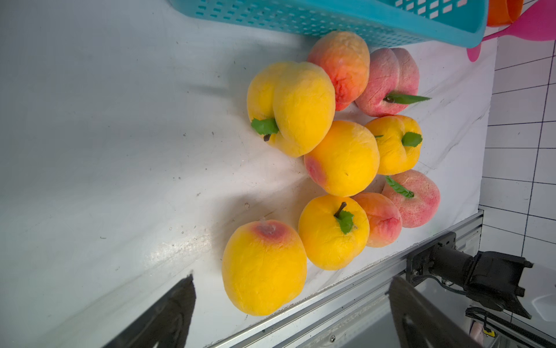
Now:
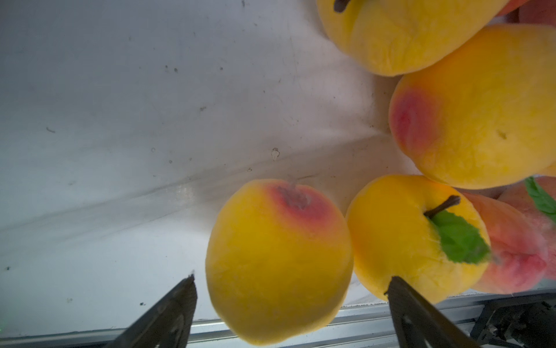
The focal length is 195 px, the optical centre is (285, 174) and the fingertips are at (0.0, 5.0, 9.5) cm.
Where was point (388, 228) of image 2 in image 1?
[318, 228]
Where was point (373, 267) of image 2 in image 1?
[315, 252]
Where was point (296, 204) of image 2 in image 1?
[268, 232]
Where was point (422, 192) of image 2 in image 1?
[330, 204]
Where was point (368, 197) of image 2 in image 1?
[305, 215]
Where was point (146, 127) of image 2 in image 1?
[164, 216]
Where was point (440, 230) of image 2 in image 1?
[341, 221]
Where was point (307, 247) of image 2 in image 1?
[277, 250]
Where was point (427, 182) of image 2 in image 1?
[333, 197]
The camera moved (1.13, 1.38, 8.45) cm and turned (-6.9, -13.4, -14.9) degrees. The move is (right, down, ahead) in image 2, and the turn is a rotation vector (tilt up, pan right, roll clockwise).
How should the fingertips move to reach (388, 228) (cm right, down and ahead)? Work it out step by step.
Same point in image 1: (318, 228)
Lens distortion: small
Corrected for the turn = (318, 228) rotated by (6.9, 13.4, 14.9) degrees = (353, 219)
Parallax in x = 353 - 388 = -35 px
Pixels from centre = 353 - 285 = 68 px
Depth = (focal length · move right - pixels from centre · move ahead) / parallax = (195 · 1.13 - 68 · 8.45) / (-35) = (220.35 - 574.6) / (-35) = -354.25 / (-35) = 10.1 cm
Right of the camera ≈ 5.3 cm
Down from the camera ≈ 2.6 cm
From the fingertips = (right, down, depth) - fingertips = (5.3, 2.6, 10.1) - (0.0, 5.0, 9.5) = (5.3, -2.4, 0.6) cm
Between the fingers? no
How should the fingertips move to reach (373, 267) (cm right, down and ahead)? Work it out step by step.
Same point in image 1: (315, 252)
Lens distortion: small, but non-square pixels can throw off triangulation
Estimated depth ≈ 10.6 cm
Right of the camera ≈ 4.7 cm
Down from the camera ≈ 4.7 cm
From the fingertips = (right, down, depth) - fingertips = (4.7, 4.7, 10.6) - (0.0, 5.0, 9.5) = (4.7, -0.3, 1.1) cm
Between the fingers? maybe
